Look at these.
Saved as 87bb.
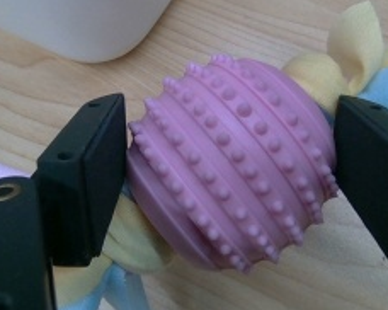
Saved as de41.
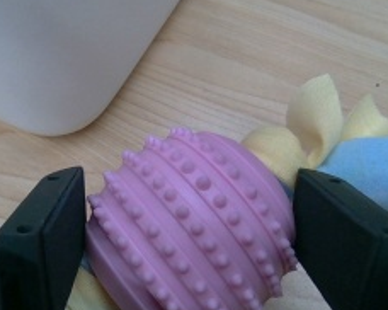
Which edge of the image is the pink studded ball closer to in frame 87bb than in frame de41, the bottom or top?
Top.
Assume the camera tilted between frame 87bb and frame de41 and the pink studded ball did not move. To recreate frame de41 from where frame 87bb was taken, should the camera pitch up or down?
Up.
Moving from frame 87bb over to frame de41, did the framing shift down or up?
Up.
